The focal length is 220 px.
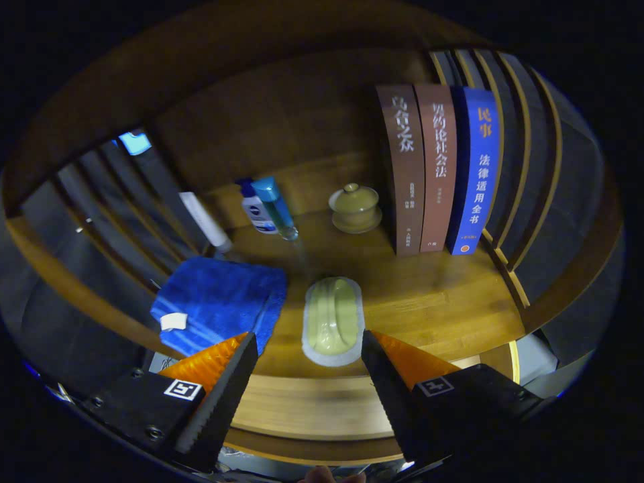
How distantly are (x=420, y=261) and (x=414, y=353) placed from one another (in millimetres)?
226

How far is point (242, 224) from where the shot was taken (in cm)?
47.8

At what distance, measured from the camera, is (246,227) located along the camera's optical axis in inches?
18.65

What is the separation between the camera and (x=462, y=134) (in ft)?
0.542

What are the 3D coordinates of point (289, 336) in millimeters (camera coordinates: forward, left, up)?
(263, 42, -144)

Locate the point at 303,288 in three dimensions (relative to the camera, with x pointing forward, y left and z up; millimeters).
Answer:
(319, 27, -79)

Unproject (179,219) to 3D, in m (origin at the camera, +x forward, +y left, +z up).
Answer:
(0.370, 0.282, 0.055)

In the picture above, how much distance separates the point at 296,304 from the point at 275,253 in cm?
12.7

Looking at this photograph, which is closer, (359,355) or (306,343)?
(359,355)

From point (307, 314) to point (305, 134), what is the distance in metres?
0.323

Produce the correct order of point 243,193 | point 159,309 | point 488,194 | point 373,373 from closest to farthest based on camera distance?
point 373,373 < point 488,194 < point 159,309 < point 243,193

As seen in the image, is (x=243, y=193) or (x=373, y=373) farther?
(x=243, y=193)

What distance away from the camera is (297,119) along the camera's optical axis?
0.308m

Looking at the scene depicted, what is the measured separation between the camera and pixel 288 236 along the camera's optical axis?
0.400 m

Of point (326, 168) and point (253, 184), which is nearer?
point (253, 184)

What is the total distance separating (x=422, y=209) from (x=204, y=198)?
0.423 metres

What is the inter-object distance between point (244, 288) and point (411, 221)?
9.46 inches

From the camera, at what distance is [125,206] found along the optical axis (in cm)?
24.2

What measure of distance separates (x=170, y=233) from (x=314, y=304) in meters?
0.304

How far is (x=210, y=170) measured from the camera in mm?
375

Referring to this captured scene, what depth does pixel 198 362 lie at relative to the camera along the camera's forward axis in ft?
0.283

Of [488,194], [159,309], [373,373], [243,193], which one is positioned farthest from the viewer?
[243,193]

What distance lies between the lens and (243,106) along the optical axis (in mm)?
284
